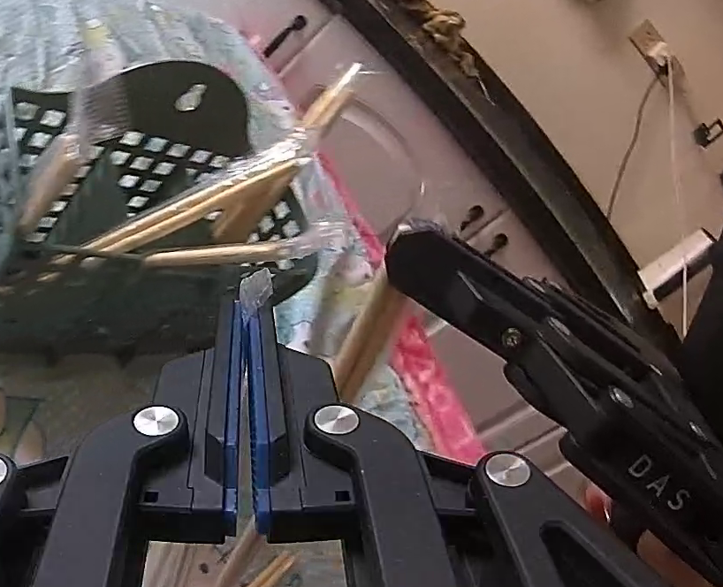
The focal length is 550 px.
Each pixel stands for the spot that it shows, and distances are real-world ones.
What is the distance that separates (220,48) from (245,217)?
1.709ft

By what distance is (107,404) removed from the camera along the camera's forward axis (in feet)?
0.907

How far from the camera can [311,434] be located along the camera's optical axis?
0.080 metres

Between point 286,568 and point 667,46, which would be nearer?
point 286,568

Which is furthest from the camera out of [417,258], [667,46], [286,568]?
[667,46]

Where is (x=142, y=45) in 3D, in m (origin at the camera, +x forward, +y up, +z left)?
(0.488, 0.255, 0.222)

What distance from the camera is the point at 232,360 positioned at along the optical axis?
3.80 inches

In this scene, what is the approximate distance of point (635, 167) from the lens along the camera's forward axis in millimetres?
1227

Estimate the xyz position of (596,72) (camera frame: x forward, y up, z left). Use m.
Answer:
(1.156, 0.487, -0.592)

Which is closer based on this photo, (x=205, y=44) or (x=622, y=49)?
(x=205, y=44)

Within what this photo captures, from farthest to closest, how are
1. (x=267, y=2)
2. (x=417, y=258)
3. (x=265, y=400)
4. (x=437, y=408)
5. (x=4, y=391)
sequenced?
(x=267, y=2)
(x=437, y=408)
(x=4, y=391)
(x=417, y=258)
(x=265, y=400)

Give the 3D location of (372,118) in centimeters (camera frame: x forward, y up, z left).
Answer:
(78.8, 25.9, -2.1)

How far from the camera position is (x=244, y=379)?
3.76 inches

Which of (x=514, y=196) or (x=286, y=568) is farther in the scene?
(x=514, y=196)

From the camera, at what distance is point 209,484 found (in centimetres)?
7.1

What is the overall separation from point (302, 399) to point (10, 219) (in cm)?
14.5

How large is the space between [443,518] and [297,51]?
2.648ft

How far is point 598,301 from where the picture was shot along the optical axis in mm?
796

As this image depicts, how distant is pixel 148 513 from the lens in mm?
66

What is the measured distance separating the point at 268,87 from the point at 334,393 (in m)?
0.658

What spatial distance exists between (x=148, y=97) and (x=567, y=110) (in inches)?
47.50

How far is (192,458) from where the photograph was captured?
0.075 meters

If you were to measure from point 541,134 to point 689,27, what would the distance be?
49.3 centimetres
